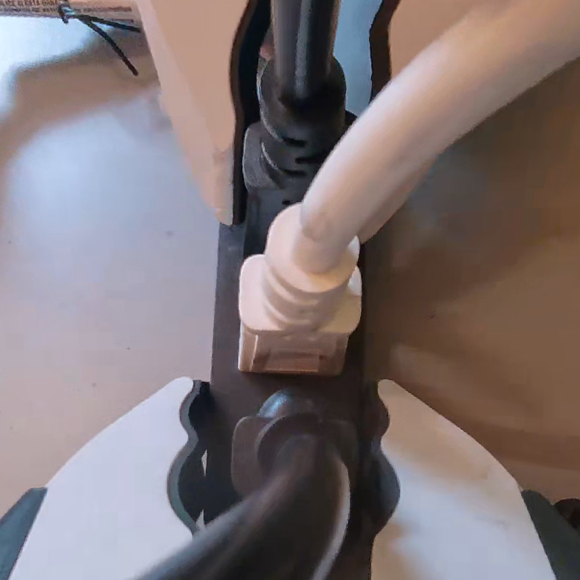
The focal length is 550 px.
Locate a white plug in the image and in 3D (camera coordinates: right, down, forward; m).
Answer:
[298, 318], at (0.001, 0.007, 0.097)

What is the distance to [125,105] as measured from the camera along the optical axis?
194 millimetres

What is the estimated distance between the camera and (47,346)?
16.1cm

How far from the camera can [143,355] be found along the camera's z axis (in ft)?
0.525

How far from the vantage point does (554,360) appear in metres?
0.161

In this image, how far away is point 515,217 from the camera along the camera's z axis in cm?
18.0

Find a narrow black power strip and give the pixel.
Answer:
(227, 283)

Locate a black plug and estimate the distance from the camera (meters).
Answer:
[294,128], 0.102 meters

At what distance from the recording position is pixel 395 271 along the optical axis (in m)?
0.172

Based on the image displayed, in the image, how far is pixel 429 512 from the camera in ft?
0.268

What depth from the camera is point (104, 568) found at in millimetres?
70
